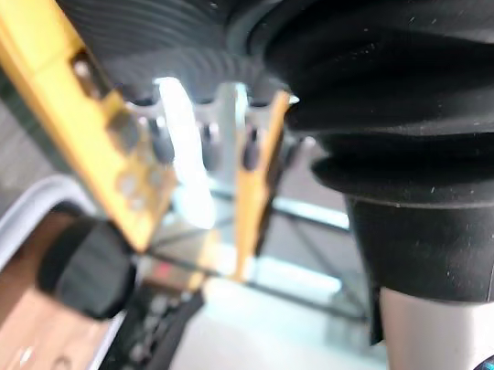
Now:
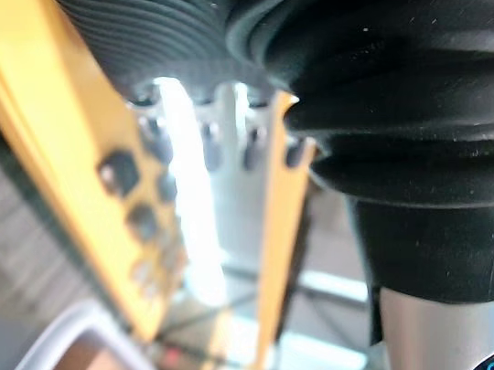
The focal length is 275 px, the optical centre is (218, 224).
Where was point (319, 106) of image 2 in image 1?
on the gripper
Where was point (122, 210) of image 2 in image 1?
[101, 115]
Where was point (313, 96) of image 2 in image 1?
on the gripper
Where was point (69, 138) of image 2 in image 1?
[36, 22]
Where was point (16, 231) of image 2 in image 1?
out of view
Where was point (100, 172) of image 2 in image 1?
[73, 67]
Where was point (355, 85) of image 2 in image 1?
on the gripper
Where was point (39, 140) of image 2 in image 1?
[5, 20]
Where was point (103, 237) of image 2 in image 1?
[85, 141]
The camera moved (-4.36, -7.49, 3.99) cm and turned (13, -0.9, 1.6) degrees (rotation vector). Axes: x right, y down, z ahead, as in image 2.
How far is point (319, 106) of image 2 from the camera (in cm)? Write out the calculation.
Same point in image 1: it moves with the camera, so can't triangulate
Depth by eye ≈ 6.5 cm
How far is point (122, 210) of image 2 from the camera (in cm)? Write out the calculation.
Same point in image 1: (101, 115)
Lens distortion: small
With the camera's turn undone = (101, 115) rotated by (-13, 0.9, -1.6) degrees = (111, 186)
Shift in y = 186 − 210 = -24 px
Pixels from centre = 186 − 224 = -38 px
Depth = (focal length × move down − pixels from centre × move ahead) / shift = (275 × (-7.49) − (-38) × 3.99) / (-24) = (-2059.75 − (-151.62)) / (-24) = -1908.13 / (-24) = 79.5 cm
